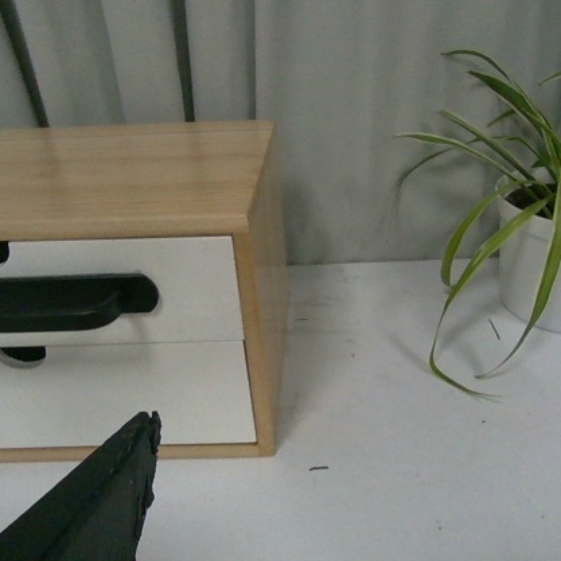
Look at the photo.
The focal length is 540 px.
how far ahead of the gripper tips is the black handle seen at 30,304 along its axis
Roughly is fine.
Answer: 21 cm
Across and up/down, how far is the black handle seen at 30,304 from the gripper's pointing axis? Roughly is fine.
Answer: 18 cm to the left, 10 cm down
